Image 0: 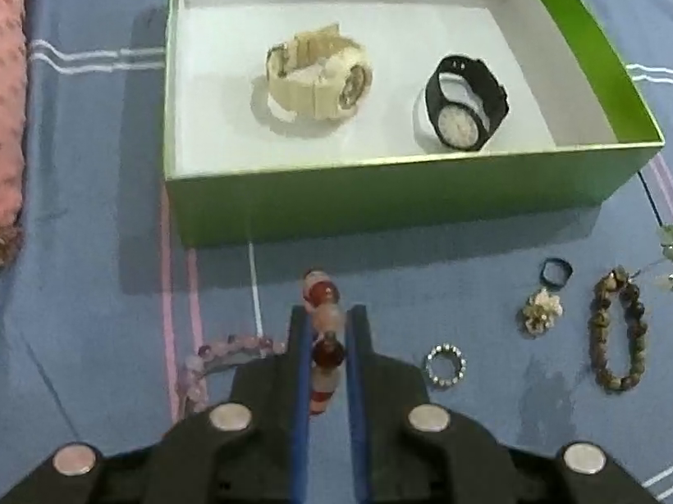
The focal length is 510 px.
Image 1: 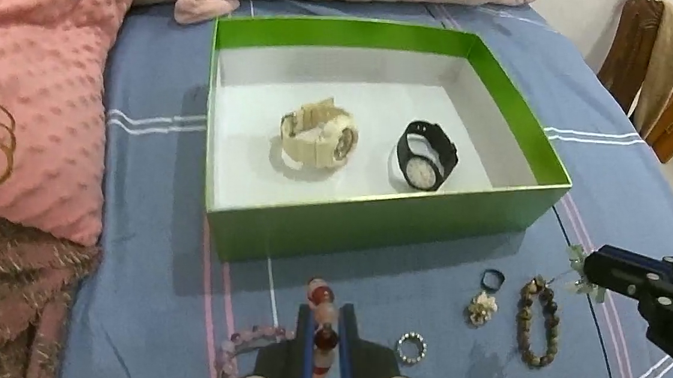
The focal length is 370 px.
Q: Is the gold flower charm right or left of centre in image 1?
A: right
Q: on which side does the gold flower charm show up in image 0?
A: right
